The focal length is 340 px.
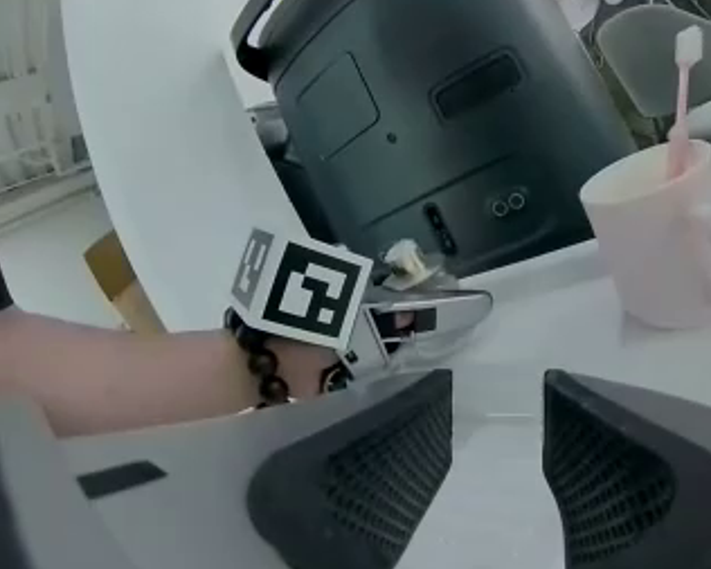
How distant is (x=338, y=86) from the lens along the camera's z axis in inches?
19.28

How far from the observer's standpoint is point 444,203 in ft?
1.526

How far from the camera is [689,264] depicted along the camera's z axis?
0.380 ft

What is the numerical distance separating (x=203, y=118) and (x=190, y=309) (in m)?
0.291

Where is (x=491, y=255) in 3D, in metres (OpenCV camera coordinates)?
(0.189, -0.038, 0.457)

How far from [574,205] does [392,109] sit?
0.290m

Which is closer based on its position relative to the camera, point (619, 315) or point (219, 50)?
point (619, 315)

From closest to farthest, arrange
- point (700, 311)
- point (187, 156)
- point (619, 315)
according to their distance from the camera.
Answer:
point (700, 311) < point (619, 315) < point (187, 156)

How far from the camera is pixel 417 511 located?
0.317ft

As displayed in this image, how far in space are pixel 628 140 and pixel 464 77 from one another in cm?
25.9

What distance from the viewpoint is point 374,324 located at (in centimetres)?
25.3

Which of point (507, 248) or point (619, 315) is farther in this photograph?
point (507, 248)

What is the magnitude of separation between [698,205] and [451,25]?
39.0 centimetres

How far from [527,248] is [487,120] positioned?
18.4 cm

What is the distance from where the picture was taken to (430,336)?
271mm

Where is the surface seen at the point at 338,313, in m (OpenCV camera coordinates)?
(-0.011, 0.019, 0.240)

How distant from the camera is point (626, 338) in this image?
0.167 m

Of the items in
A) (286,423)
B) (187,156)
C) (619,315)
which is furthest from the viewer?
(187,156)

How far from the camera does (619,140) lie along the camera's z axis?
12.91 inches

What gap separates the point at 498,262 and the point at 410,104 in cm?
25.7

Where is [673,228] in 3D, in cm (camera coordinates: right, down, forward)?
(14.8, -2.1, 11.2)

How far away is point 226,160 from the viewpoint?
0.551m
